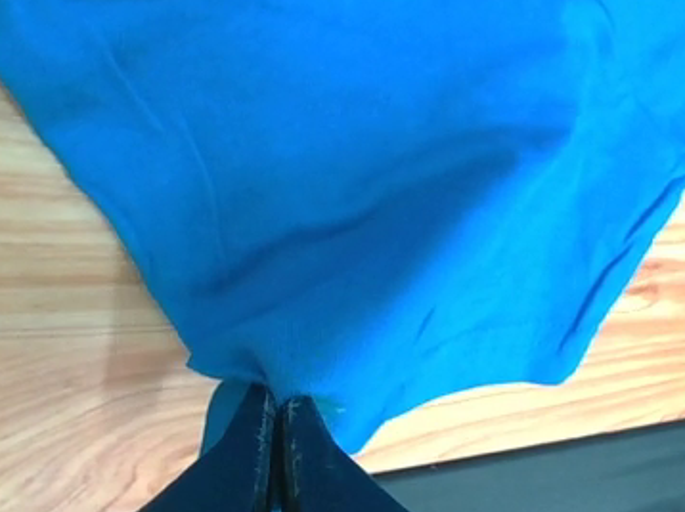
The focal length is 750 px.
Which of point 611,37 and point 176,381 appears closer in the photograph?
point 176,381

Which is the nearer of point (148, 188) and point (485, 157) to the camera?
point (148, 188)

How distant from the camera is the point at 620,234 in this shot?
235 millimetres

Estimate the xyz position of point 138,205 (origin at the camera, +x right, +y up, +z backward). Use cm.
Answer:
(-4.2, 1.0, -15.2)

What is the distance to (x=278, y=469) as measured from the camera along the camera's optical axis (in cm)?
10.3

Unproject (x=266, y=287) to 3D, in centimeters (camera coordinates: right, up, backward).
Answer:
(-1.8, -0.7, -17.0)

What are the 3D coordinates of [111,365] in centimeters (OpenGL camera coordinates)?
(-5.2, -2.5, -16.4)

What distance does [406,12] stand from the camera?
0.561ft

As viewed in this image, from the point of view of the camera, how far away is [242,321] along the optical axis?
0.167m

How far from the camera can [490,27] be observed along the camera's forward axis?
185 millimetres

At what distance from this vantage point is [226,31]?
15.1 cm

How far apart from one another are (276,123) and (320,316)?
0.044m

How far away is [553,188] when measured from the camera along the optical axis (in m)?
0.211

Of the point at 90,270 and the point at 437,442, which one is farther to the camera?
the point at 437,442

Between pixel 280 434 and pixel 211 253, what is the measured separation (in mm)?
60

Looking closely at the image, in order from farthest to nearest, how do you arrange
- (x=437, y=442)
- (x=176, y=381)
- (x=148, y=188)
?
(x=437, y=442) → (x=176, y=381) → (x=148, y=188)

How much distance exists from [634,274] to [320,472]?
0.189m

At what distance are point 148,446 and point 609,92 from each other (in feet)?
0.512

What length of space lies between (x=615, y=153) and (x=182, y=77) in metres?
0.135

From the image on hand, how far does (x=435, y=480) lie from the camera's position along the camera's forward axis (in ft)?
0.781

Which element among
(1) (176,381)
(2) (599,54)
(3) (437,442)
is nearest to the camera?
(1) (176,381)

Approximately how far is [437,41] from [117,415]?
0.376 feet

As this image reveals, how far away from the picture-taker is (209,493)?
0.288 ft
